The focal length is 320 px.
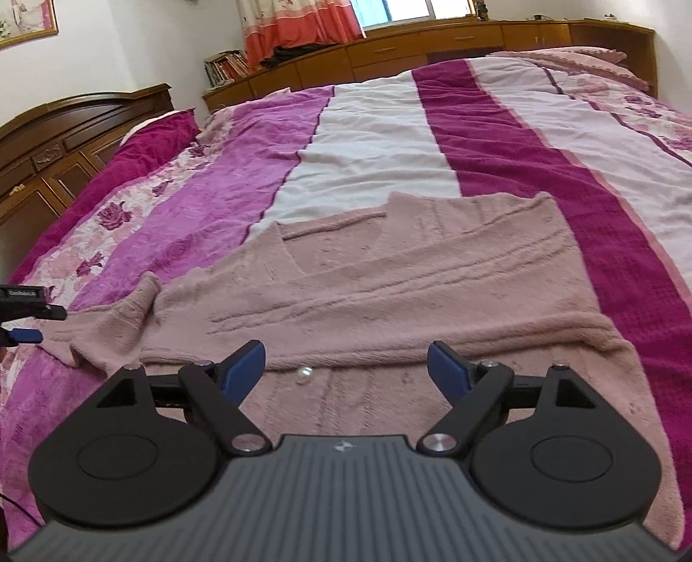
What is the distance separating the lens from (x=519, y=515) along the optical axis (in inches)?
1.32

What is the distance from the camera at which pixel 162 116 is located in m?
1.240

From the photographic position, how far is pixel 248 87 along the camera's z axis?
2.166 m

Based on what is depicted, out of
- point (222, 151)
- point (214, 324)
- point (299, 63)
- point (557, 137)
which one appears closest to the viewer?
point (214, 324)

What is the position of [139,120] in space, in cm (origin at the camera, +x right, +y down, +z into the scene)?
(-123.9, -89.8, 150.2)

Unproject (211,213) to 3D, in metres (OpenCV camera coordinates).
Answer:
(-0.260, -0.109, 0.583)

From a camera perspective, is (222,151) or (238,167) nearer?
(238,167)

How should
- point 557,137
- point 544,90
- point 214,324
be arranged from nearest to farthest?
1. point 214,324
2. point 557,137
3. point 544,90

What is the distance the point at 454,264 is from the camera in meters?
0.266

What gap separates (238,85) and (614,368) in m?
2.729

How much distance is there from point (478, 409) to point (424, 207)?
1.019 feet

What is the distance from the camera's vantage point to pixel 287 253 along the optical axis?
1.216 feet

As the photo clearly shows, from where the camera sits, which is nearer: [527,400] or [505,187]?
[527,400]

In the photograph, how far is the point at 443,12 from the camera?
2063 mm

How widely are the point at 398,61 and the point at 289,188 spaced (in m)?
2.021

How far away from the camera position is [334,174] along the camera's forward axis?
0.546 m

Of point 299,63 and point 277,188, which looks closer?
point 277,188

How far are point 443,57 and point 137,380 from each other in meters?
2.527

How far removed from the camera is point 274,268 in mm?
357

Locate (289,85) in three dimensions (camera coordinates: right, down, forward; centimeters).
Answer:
(-42.4, -138.8, 212.9)

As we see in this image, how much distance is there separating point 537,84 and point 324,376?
0.931m

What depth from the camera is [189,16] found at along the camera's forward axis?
6.427 ft

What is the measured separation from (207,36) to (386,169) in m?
2.902
